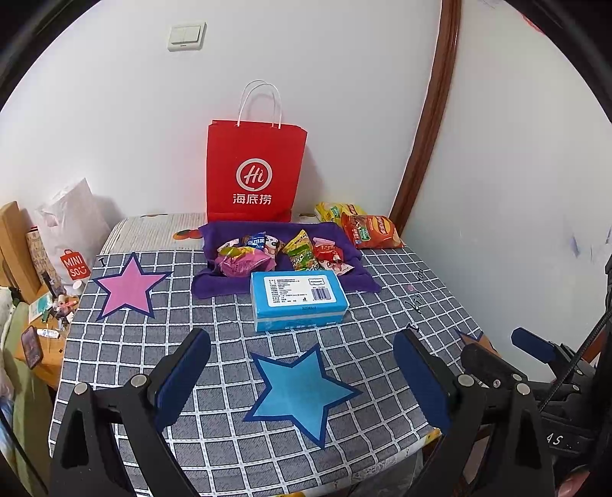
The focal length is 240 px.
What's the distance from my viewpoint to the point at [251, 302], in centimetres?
42
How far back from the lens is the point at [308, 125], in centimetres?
58
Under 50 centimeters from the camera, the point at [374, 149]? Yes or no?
No
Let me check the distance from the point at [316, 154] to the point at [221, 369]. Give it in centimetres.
62
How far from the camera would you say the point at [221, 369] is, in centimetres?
31
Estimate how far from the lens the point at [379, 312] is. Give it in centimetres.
46
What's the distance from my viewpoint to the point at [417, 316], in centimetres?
46
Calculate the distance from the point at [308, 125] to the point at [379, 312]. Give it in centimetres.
53
